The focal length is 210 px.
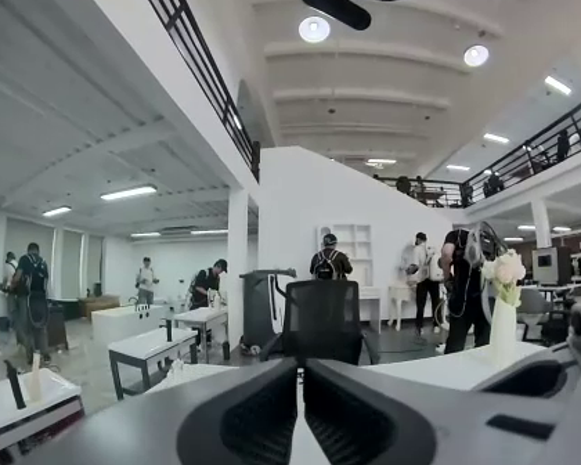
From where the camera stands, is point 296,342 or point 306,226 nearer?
point 296,342

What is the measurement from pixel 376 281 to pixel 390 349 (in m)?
1.40

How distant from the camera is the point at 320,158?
439.0cm

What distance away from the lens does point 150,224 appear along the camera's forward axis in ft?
18.76

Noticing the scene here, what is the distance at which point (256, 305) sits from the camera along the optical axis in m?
2.57

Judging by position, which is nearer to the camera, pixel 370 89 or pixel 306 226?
pixel 306 226

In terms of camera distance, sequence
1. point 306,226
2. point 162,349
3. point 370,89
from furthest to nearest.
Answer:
1. point 370,89
2. point 306,226
3. point 162,349

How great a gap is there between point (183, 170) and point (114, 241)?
5.13 m

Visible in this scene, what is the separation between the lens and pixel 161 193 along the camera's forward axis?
3990mm

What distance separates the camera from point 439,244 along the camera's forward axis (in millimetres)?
3766

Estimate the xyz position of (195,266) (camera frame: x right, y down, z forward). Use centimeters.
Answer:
(-304.0, 104.5, 631.6)

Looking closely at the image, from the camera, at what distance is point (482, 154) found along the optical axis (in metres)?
6.41

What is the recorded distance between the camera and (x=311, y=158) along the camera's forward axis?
4407mm

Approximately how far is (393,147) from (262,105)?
6.19 meters

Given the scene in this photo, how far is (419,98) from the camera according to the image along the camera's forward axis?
218.42 inches

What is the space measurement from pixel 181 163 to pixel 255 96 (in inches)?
111.65

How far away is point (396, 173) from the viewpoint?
30.829 ft

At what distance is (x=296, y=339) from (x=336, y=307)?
0.33 metres

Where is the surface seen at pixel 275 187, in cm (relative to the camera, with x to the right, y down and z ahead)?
(-30.4, -94.1, 433.2)

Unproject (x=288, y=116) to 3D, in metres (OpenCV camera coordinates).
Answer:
(-0.094, -4.091, 6.981)

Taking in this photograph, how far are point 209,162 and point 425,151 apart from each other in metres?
8.95

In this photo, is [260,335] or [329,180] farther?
[329,180]

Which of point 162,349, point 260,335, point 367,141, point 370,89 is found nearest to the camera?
point 162,349
